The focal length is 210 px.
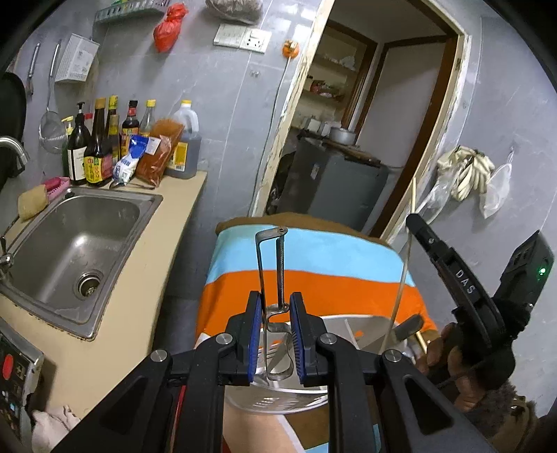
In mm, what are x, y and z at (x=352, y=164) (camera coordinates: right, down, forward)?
(457, -463, 1147)

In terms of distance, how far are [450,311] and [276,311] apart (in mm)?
1013

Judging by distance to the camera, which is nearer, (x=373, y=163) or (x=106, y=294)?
(x=106, y=294)

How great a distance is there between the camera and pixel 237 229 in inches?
19.25

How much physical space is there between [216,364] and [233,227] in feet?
1.47

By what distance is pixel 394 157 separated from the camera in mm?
1225

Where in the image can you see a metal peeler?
[275,279]

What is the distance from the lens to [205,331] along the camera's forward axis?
0.28 m

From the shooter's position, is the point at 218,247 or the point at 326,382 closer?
the point at 326,382

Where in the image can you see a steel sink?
[77, 244]

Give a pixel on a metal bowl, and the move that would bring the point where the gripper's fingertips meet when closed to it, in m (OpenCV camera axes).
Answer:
[296, 397], offset (0.019, 0.100, 0.021)

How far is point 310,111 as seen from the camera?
5.814 feet

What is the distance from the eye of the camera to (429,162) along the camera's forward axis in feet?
2.56

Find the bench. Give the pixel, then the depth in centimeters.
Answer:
(167, 223), 43.6 centimeters

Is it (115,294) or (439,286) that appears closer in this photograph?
(115,294)

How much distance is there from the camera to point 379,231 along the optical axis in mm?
1108

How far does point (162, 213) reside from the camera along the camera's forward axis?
458mm

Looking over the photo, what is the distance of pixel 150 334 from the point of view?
0.24 m

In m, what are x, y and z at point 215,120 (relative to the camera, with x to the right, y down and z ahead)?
(-0.198, -0.405, 0.610)

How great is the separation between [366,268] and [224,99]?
0.66m

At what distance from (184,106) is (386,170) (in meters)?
1.24

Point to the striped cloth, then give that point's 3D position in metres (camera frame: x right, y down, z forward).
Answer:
(313, 279), at (0.075, 0.071, 0.411)
